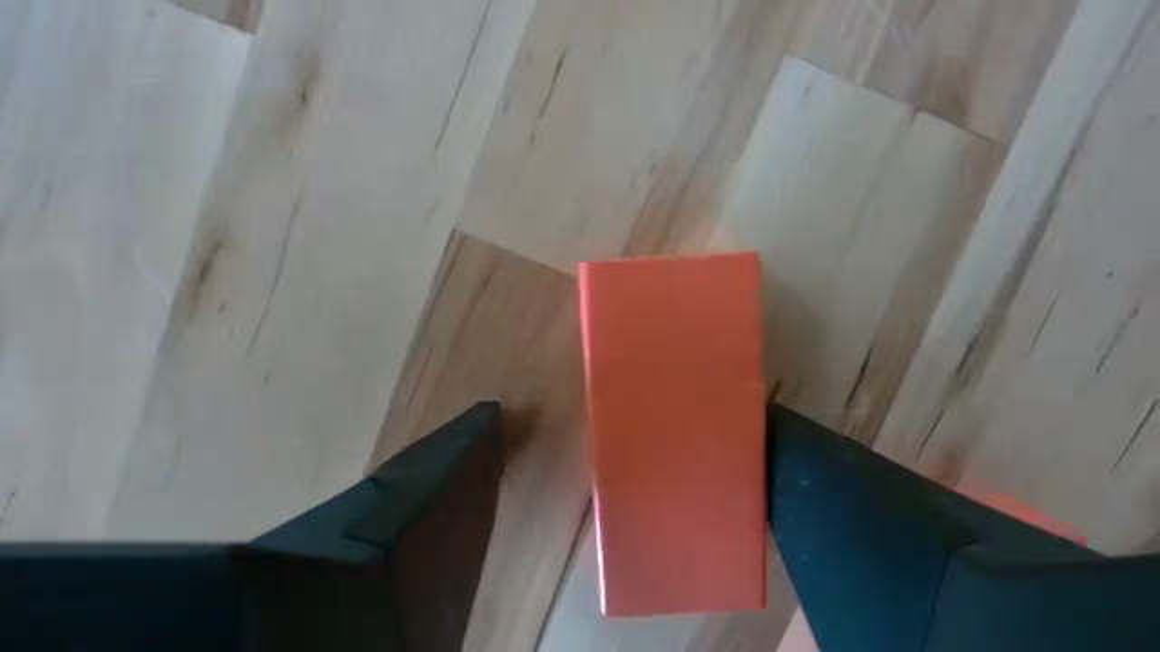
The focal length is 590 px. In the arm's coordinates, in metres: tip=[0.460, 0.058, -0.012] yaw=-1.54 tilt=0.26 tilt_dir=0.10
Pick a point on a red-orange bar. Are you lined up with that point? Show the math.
Red-orange bar: at (671, 426)
Spot straight below the gripper: (638, 433)
Gap right in the image ≈ 0.004 m
Gap up in the image ≈ 0.006 m
Image right, in the arm's axes = (cos(yaw), sin(yaw)) = (cos(-1.54), sin(-1.54)) = (0.031, -1.000)
Image up, in the arm's axes = (-sin(yaw), cos(yaw)) = (1.000, 0.031)
Move = gap right * image right + gap up * image up = 0.004 * (0.031, -1.000) + 0.006 * (1.000, 0.031) = (0.006, -0.004) m
Goal = tip + move = (0.460, 0.058) + (0.006, -0.004) = (0.466, 0.054) m
Distance to move = sqrt(0.006^2 + (-0.004)^2) = 0.007 m
Lined up (within 0.02 m)? 0.007 < 0.02, so yes
